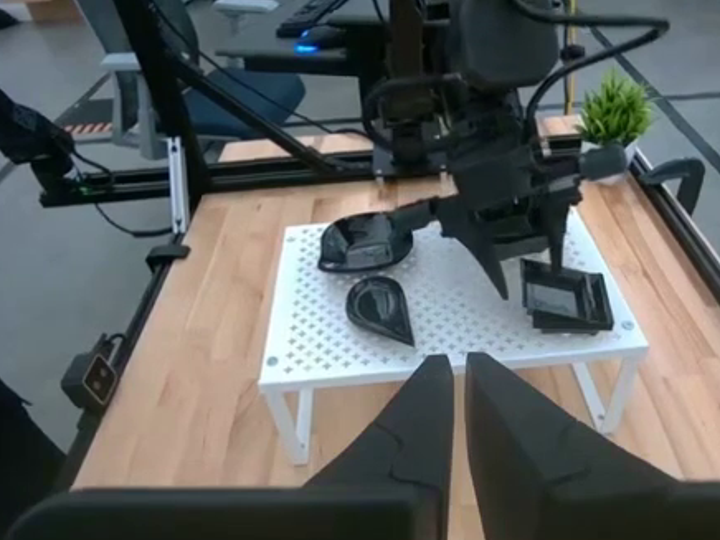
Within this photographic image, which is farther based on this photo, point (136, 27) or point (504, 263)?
point (136, 27)

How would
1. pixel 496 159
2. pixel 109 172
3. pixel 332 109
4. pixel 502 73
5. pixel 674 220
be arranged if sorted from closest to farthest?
pixel 502 73 → pixel 496 159 → pixel 674 220 → pixel 109 172 → pixel 332 109

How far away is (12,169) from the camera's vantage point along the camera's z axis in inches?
115.59

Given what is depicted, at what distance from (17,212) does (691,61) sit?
3.86 m

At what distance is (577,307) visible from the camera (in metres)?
0.43

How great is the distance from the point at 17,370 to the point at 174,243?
4.377 feet

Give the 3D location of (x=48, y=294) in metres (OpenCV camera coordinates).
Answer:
(-1.156, 0.095, 2.108)

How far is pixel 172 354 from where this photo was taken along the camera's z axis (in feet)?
2.17

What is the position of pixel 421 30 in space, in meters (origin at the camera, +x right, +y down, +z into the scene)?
(0.082, -0.311, 0.696)

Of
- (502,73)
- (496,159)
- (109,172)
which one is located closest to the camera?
(502,73)

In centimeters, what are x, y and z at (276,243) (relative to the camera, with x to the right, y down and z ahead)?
(-12.0, -3.8, 80.7)

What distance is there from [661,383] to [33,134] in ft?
3.11

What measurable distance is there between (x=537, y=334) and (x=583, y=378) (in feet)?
0.54

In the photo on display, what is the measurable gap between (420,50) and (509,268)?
1.215ft

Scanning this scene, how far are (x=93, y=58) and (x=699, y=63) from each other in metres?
4.11

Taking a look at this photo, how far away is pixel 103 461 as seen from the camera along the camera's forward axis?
1.834 feet

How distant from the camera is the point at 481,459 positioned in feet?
0.28

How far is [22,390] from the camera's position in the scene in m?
1.75

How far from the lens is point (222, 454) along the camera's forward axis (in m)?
0.55

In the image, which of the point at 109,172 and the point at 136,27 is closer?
the point at 136,27

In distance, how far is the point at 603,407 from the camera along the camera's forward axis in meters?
0.52

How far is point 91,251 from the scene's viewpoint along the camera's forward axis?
7.485 ft
